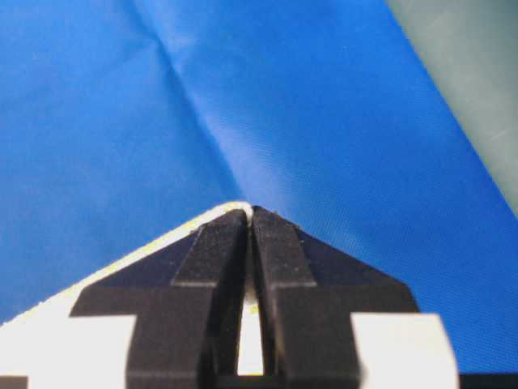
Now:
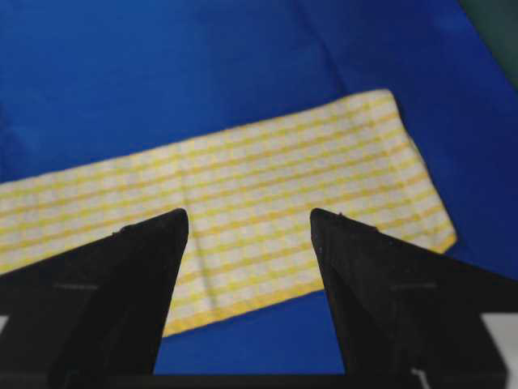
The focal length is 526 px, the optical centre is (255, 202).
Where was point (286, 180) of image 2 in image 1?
hidden
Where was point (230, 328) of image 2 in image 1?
out of view
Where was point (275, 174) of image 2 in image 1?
hidden
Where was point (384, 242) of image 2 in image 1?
on the gripper
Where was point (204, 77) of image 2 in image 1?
out of view
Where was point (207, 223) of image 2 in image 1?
out of view
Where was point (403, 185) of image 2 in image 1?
hidden
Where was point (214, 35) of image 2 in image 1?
out of view
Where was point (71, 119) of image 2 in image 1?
out of view
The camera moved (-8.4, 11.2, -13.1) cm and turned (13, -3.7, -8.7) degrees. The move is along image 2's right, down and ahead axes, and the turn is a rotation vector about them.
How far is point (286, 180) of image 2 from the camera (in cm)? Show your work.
In image 1: hidden, so can't triangulate
Depth by eye ~ 36.7 cm
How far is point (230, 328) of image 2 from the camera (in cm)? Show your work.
In image 1: out of view, so can't triangulate
Depth by eye ~ 31.4 cm
